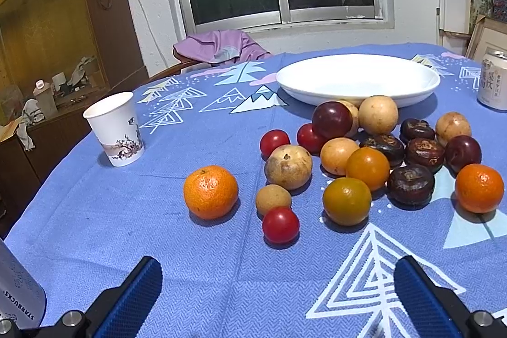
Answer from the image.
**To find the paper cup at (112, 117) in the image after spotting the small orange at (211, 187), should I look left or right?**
Left

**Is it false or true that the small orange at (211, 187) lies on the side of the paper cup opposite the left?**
True

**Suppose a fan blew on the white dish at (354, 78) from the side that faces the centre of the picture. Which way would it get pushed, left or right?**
Right

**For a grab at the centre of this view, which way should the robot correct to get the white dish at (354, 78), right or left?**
Right

